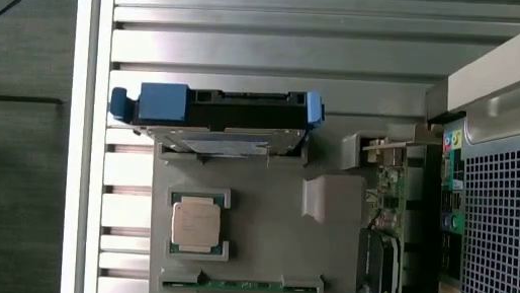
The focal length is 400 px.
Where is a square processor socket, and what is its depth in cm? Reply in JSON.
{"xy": [197, 215], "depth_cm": 35.9}
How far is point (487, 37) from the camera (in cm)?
37.5
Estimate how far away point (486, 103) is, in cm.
29.8
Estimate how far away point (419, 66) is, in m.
0.376
